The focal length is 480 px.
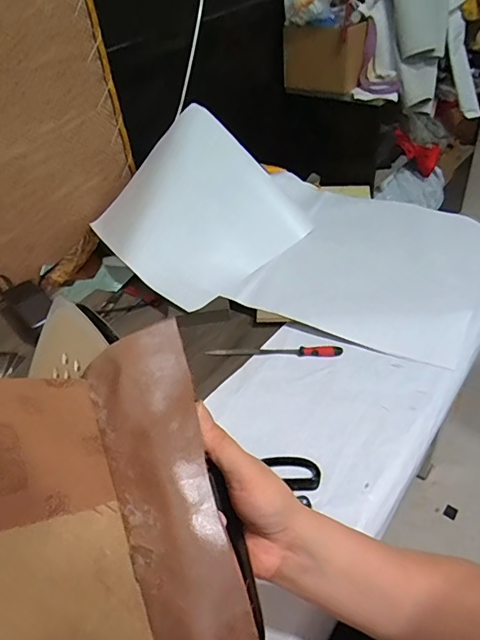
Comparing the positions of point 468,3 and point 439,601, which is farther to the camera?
point 468,3

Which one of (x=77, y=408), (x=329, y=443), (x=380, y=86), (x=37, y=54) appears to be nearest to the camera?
(x=77, y=408)

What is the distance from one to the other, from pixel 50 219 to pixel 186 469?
77.2cm

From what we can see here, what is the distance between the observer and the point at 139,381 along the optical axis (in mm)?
241

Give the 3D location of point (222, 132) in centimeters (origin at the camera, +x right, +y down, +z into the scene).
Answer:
(-3.3, -35.0, 89.7)

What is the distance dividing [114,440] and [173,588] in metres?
0.071

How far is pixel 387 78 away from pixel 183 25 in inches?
23.07

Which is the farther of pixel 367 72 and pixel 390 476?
pixel 367 72

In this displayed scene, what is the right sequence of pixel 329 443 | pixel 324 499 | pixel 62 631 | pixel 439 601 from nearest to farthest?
pixel 62 631 < pixel 439 601 < pixel 324 499 < pixel 329 443

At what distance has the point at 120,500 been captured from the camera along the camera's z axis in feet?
0.751

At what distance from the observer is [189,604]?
20.8cm

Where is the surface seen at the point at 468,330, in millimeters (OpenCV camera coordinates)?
(335, 16, 704)

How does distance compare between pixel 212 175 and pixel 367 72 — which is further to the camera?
pixel 367 72

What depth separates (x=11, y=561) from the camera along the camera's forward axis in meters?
0.179

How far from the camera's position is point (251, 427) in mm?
598

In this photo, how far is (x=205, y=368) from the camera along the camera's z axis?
0.705 metres

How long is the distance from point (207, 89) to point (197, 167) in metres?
1.208

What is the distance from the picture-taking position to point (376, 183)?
146.6 cm

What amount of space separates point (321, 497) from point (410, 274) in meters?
0.429

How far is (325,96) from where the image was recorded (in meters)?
1.350

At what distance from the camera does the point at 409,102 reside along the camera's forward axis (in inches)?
53.38

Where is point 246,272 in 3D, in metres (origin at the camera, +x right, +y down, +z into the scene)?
(0.011, -0.081, 0.816)

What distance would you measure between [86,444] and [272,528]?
6.15 inches
